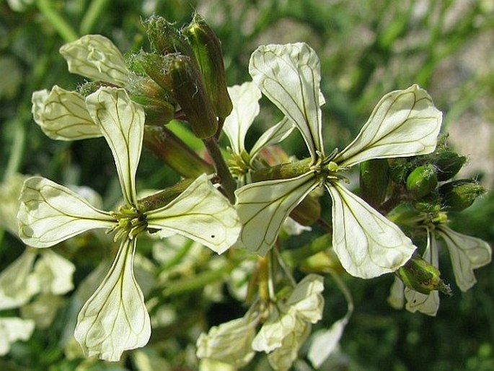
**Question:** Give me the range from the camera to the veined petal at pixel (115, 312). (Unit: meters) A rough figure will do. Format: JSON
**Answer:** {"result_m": 0.11}

